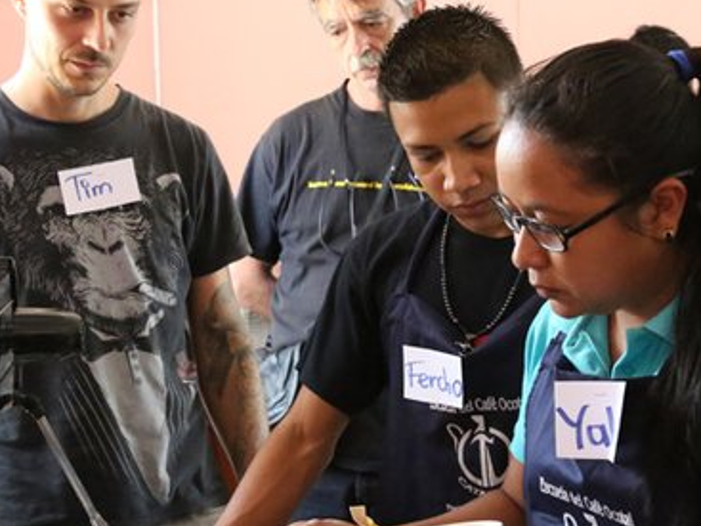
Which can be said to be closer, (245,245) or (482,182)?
(482,182)

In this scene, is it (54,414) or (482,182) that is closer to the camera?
(482,182)

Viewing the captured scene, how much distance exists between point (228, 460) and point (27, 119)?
0.72 m

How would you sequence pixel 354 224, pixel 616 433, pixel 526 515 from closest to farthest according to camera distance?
pixel 616 433 < pixel 526 515 < pixel 354 224

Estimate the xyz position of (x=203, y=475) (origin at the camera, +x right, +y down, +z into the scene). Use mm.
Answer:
(-268, 387, 2402)

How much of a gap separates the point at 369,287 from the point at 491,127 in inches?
12.2

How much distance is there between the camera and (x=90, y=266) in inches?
89.2

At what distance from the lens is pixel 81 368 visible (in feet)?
7.39

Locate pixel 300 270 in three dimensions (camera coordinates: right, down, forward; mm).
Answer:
(-116, 18, 3081)

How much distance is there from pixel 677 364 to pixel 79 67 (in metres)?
1.28

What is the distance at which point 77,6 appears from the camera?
226cm

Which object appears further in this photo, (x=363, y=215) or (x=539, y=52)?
(x=539, y=52)

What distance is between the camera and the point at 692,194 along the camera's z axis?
1436mm

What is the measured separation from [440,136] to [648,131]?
480 mm

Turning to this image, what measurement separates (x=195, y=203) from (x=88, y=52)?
13.5 inches

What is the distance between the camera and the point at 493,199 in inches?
69.6

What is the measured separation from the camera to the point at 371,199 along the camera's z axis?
118 inches

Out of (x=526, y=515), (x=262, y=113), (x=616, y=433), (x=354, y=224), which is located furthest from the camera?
(x=262, y=113)

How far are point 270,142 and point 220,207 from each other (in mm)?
738

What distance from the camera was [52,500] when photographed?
2.19 metres

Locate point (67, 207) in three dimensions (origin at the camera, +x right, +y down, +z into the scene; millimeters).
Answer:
(-481, -94, 2256)

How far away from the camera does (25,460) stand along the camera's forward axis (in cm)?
220

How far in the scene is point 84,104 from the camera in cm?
236
